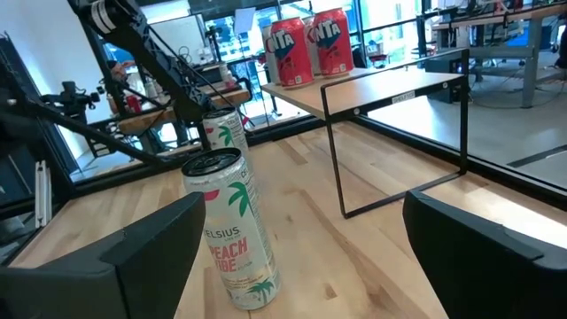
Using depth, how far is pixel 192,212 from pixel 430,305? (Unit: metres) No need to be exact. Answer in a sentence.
The distance is about 0.25 m.
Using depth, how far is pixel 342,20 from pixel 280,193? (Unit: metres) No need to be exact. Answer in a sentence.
The distance is about 0.33 m.
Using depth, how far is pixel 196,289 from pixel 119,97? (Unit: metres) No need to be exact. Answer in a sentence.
The distance is about 1.40 m.
